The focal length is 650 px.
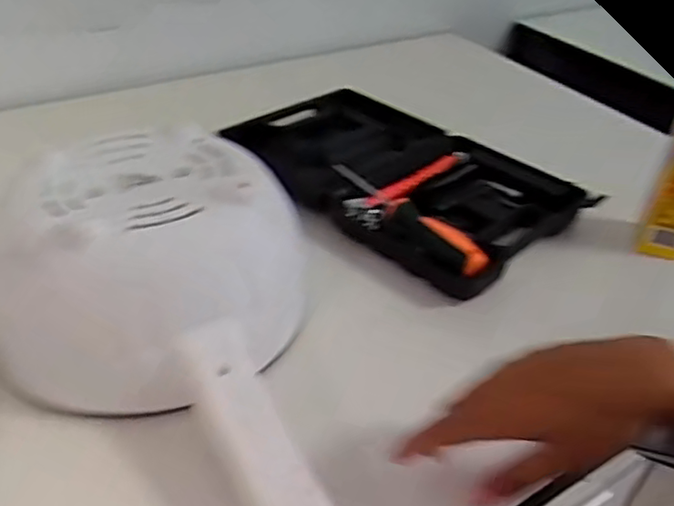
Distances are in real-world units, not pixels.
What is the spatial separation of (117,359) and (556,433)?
0.862ft

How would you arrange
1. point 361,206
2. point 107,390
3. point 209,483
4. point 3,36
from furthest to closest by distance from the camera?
point 3,36, point 361,206, point 107,390, point 209,483

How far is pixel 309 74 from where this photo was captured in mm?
990

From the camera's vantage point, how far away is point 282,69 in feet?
3.129

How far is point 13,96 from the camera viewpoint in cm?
86.0

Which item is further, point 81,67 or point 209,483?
point 81,67

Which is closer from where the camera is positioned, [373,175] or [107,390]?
[107,390]

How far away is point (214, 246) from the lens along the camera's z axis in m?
0.433

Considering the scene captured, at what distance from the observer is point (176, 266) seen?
1.378 ft

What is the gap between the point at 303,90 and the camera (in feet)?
3.405

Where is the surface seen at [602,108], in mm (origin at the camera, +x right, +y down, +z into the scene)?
(326, -178, 804)

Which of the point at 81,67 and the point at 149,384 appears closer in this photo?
the point at 149,384

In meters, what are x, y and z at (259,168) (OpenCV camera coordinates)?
(-0.060, -0.065, 0.504)

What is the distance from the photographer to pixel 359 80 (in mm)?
1130

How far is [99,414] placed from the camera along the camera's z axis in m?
0.429

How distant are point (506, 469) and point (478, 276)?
0.214 meters

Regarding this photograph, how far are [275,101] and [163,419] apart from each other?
67.7 cm

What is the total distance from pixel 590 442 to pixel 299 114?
0.503 m

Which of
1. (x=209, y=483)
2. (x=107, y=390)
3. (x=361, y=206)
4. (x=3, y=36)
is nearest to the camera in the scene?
(x=209, y=483)

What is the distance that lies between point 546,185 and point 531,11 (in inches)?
21.27

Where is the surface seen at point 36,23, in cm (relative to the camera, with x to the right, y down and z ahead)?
(-35.6, -27.3, 77.5)

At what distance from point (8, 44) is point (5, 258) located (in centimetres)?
49.8

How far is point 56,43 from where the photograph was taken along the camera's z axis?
2.632 feet
